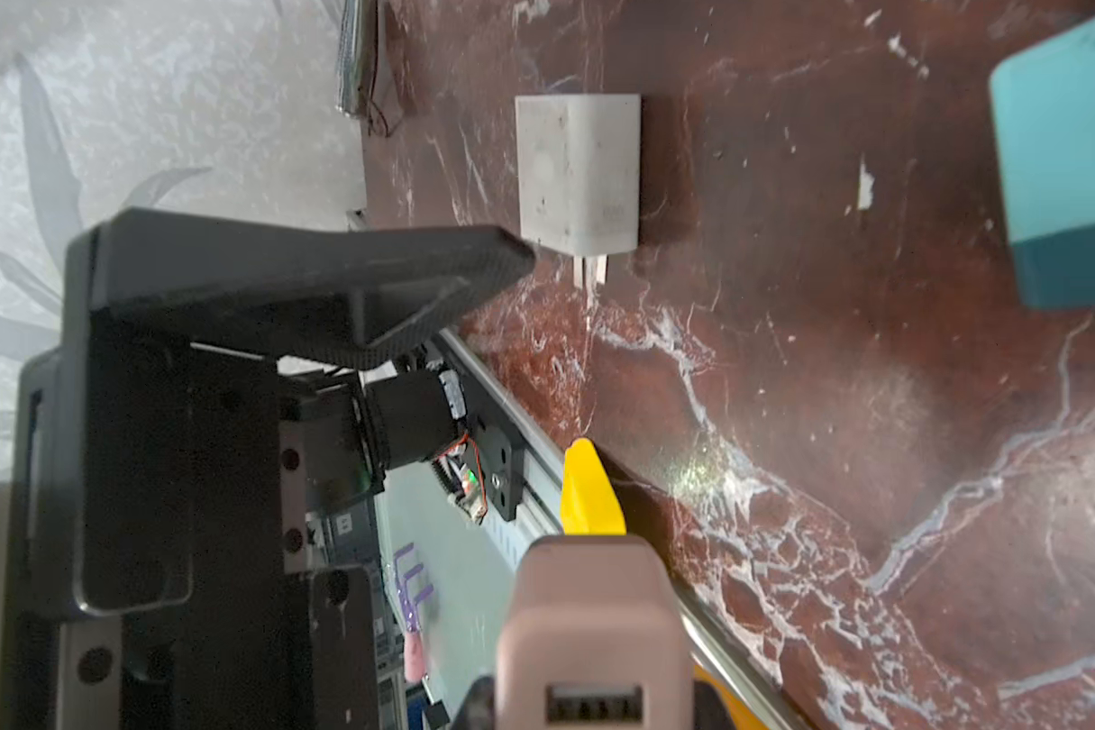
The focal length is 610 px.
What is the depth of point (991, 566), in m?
0.158
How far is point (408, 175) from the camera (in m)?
0.482
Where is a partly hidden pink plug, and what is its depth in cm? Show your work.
Position in the image: (588, 610)
Endpoints: (494, 716), (693, 716)
Apparent size = 693 − 494 = 199 px
True size ≈ 2.5 cm
Depth = focal length × true size ÷ apparent size = 610 × 2.5 ÷ 199 = 7.7 cm
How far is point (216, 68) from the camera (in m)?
0.564
